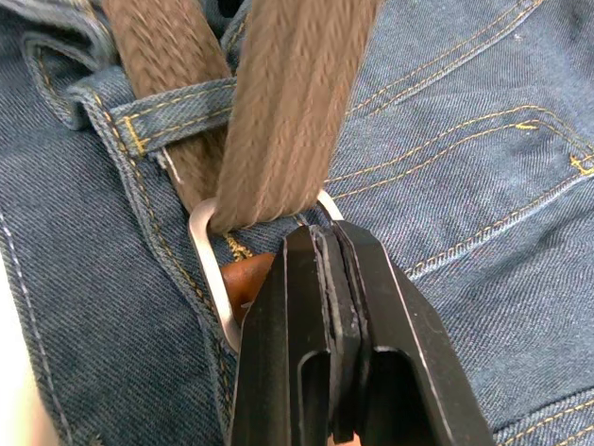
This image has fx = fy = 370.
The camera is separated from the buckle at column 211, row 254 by 90mm.
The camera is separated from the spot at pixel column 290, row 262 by 72mm.
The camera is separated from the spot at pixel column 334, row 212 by 103mm.
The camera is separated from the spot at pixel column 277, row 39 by 73mm.
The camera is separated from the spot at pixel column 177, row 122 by 100mm.
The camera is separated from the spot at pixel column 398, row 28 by 147mm.
